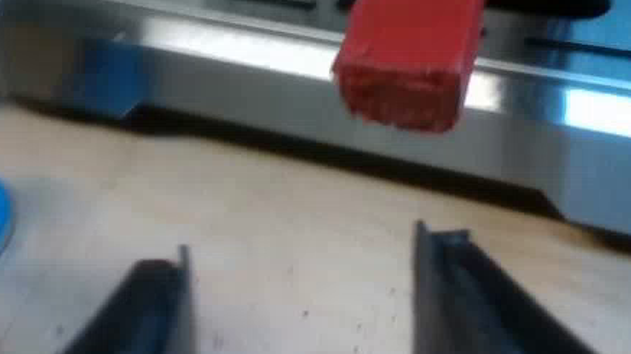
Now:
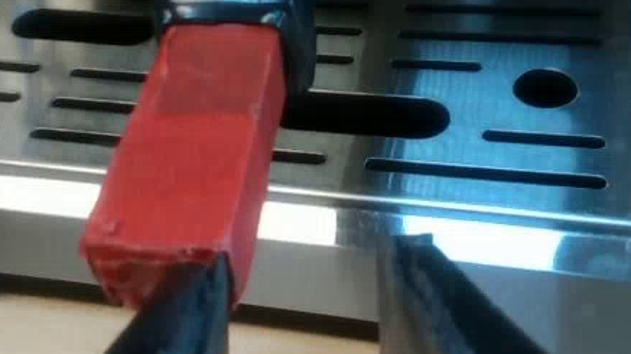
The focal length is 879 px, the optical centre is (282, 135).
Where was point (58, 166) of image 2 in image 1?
[245, 22]
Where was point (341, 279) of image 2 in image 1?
[489, 141]
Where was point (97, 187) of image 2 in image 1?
[277, 41]
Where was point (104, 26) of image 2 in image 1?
out of view
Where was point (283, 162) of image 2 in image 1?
hidden
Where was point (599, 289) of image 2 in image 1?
out of view
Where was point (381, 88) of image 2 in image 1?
out of view
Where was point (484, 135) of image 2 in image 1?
out of view
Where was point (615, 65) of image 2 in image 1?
out of view
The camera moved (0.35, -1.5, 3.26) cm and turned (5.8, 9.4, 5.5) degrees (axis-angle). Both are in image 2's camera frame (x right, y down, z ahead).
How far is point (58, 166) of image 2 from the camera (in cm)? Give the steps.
Same point in image 1: (245, 22)
Lens distortion: small
With the camera's turn undone = (245, 22) rotated by (-5.8, -9.4, -5.5) degrees = (93, 121)
Disparity in y = 121 - 166 = -45 px
Pixels from centre = 121 - 135 = -14 px
Depth = (focal length × move down - pixels from centre × move ahead) / disparity = (879 × (-1.5) - (-14) × 3.26) / (-45) = (-1318.5 - (-45.64)) / (-45) = -1272.86 / (-45) = 28.3 cm
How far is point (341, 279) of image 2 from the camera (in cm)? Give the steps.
Same point in image 1: (489, 141)
Lens distortion: small
With the camera's turn undone = (489, 141) rotated by (-5.8, -9.4, -5.5) degrees = (346, 216)
Disparity in y = 216 - 279 = -63 px
Pixels from centre = 216 - 135 = 81 px
Depth = (focal length × move down - pixels from centre × move ahead) / disparity = (879 × (-1.5) - 81 × 3.26) / (-63) = (-1318.5 - 264.06) / (-63) = -1582.56 / (-63) = 25.1 cm
